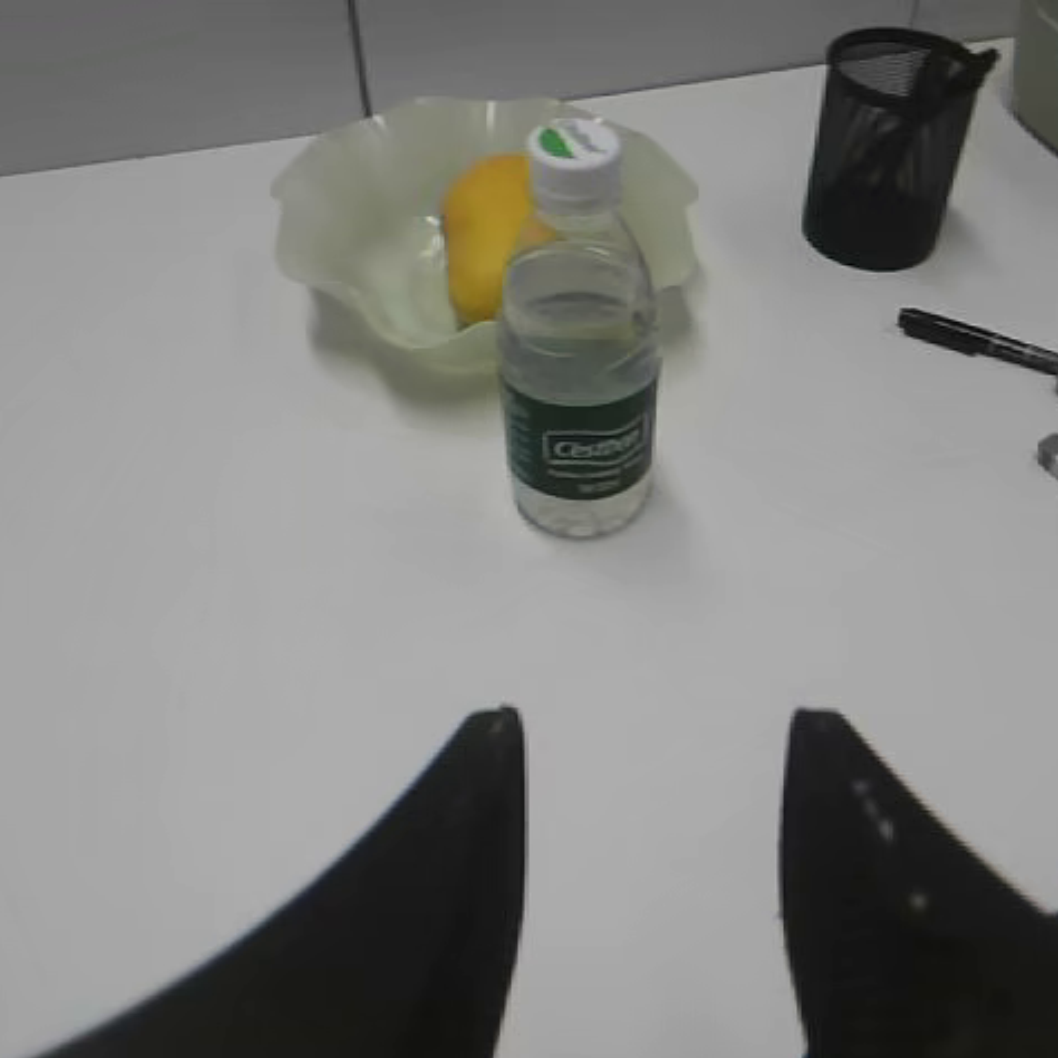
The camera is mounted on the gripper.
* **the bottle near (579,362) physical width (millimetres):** 58
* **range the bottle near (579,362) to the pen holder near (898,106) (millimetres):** 250
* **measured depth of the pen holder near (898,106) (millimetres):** 540
